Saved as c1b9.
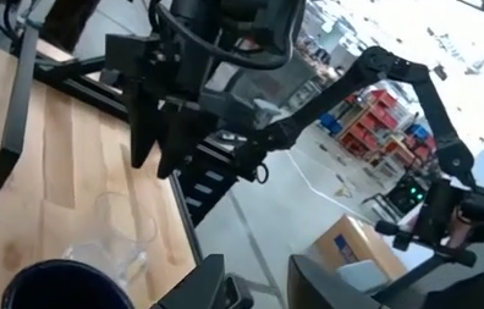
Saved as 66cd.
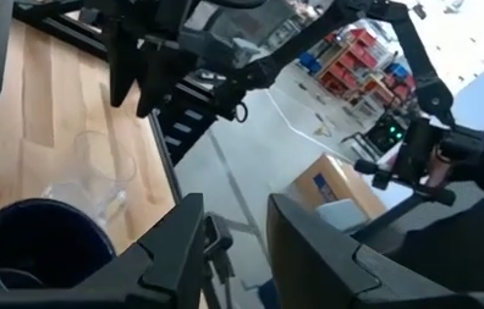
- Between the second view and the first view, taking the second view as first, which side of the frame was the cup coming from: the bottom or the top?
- The top
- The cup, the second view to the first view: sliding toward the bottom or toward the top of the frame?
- Toward the bottom
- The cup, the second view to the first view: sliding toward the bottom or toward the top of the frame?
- Toward the bottom
